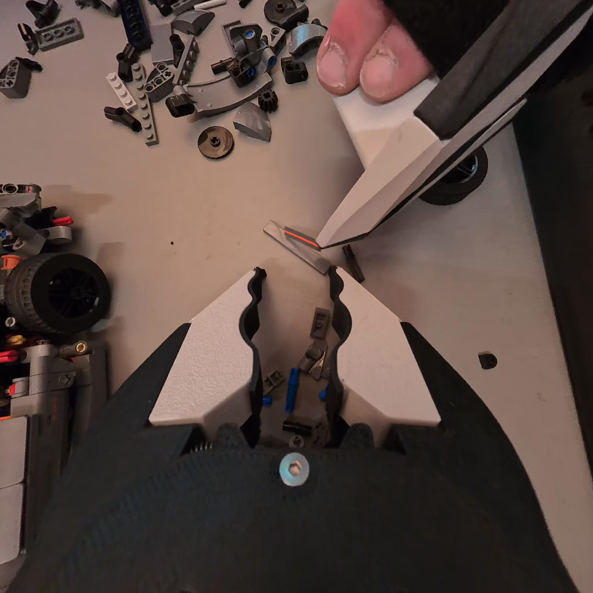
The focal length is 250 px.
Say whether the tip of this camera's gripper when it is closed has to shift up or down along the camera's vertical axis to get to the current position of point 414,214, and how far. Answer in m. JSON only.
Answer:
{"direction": "up", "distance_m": 0.037}

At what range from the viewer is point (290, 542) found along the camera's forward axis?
40 mm

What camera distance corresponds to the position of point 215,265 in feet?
0.51

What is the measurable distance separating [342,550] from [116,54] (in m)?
0.29

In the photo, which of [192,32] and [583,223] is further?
[192,32]

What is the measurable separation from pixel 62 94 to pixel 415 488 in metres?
0.29

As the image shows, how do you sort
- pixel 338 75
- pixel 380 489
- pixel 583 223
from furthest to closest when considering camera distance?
pixel 583 223, pixel 338 75, pixel 380 489

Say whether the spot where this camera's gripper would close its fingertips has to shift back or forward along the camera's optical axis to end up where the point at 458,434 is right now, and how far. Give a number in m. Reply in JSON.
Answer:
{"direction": "back", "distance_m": 0.093}

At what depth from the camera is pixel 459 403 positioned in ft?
0.21

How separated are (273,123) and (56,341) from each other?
0.640ft

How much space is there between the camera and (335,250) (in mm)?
156

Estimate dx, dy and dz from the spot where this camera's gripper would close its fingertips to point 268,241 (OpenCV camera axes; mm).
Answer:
(-18, -19, 6)

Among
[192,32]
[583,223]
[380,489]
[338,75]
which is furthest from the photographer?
[192,32]

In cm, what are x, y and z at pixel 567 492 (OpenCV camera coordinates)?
(14.3, 10.3, 13.1)

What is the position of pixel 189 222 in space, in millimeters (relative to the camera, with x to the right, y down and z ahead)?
(-69, -48, 161)

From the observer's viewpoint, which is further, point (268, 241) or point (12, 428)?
point (268, 241)

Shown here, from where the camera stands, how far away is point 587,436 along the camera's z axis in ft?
0.43

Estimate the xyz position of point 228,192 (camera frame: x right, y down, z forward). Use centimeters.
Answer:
(-4.5, -6.8, 16.4)

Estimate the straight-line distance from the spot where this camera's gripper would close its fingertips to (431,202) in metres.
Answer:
0.10

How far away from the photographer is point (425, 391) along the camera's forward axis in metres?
0.07

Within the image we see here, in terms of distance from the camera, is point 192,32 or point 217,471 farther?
point 192,32

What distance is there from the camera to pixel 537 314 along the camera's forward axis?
0.478ft

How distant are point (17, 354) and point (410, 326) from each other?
0.572ft

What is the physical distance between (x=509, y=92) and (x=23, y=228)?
217 millimetres

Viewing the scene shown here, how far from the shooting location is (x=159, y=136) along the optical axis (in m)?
0.17

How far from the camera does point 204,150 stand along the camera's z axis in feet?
0.55

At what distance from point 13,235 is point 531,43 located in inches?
9.02
